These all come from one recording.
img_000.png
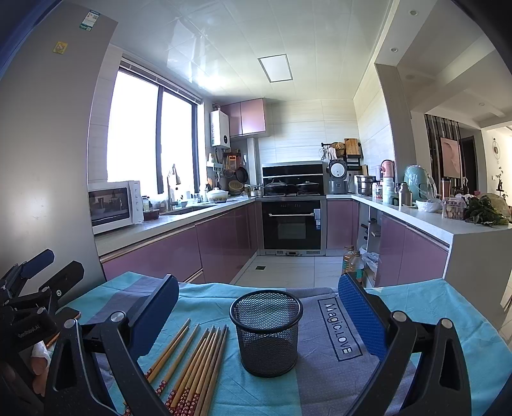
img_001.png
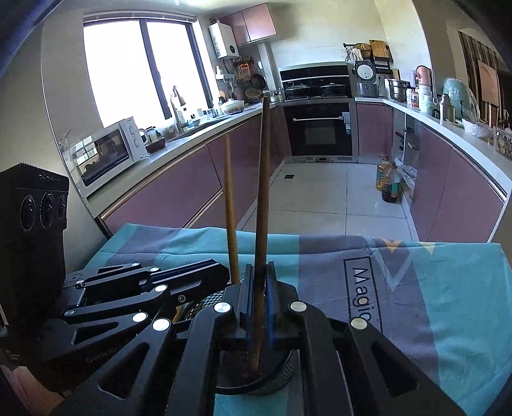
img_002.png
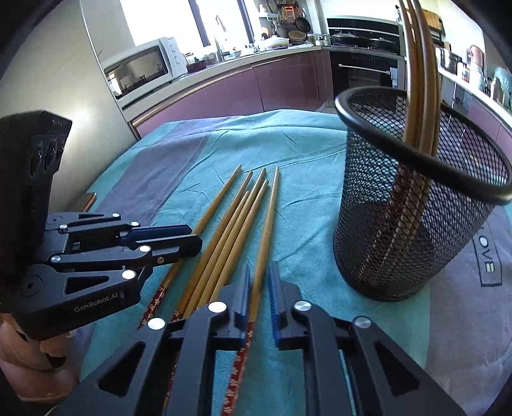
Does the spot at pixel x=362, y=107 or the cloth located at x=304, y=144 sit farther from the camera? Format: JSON {"result": "cloth located at x=304, y=144"}
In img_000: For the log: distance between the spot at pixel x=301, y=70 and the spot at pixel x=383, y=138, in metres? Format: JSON {"result_m": 1.18}
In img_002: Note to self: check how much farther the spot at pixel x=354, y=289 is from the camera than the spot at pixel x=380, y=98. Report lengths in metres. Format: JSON {"result_m": 0.03}
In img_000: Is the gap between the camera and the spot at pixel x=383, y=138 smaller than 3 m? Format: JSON {"result": true}
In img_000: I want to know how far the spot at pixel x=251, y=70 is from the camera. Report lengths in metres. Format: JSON {"result_m": 1.72}
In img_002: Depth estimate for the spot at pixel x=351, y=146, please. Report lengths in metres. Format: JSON {"result_m": 0.07}
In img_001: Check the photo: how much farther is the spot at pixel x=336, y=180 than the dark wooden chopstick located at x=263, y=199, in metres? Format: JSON {"result_m": 1.71}
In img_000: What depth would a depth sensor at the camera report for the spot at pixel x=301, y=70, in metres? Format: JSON {"result_m": 1.72}
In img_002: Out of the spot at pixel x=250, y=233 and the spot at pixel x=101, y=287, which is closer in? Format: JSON {"result": "spot at pixel x=101, y=287"}
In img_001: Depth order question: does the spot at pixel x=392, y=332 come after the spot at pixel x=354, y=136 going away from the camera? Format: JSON {"result": false}
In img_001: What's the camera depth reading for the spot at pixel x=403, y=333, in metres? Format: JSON {"result_m": 0.14}
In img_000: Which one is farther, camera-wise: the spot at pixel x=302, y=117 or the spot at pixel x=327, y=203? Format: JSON {"result": "spot at pixel x=302, y=117"}
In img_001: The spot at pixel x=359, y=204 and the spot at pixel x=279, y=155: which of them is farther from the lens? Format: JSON {"result": "spot at pixel x=279, y=155"}
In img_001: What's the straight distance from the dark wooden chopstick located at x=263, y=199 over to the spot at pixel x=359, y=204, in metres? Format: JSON {"result_m": 1.60}
